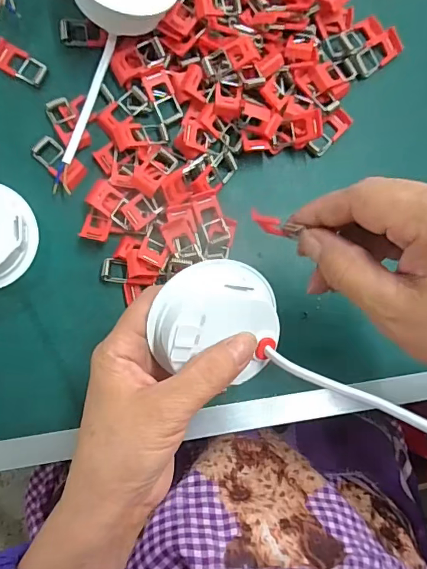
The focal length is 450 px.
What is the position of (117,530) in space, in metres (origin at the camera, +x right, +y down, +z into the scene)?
(-0.048, 0.123, 0.207)

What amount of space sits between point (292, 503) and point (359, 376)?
0.345 ft

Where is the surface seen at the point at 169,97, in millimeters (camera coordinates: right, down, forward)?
(-31, -127, 332)

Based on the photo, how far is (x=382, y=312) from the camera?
20.2cm

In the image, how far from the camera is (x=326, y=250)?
219 mm

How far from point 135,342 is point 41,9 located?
0.25 m

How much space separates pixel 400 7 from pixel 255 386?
0.30m

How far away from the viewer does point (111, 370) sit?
8.77 inches

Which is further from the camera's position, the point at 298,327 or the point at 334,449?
the point at 334,449

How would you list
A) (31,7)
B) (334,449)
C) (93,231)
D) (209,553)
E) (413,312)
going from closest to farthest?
(413,312) < (209,553) < (93,231) < (31,7) < (334,449)

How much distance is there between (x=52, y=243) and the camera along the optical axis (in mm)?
311

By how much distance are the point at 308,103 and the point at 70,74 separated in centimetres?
16.6

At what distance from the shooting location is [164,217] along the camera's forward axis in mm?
316

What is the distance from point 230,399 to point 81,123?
0.694ft

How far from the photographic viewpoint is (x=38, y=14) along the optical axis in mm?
337

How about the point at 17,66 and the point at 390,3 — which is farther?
the point at 390,3

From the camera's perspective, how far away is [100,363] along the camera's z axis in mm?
227

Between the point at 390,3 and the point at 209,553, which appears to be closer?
the point at 209,553

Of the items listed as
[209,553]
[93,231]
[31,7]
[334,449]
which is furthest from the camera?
[334,449]

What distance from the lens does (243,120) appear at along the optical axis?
1.081ft

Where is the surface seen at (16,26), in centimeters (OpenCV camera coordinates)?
(-13.5, -17.3, 33.3)

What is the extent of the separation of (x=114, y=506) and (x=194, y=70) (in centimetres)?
28.0

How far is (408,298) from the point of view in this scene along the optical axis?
0.637ft
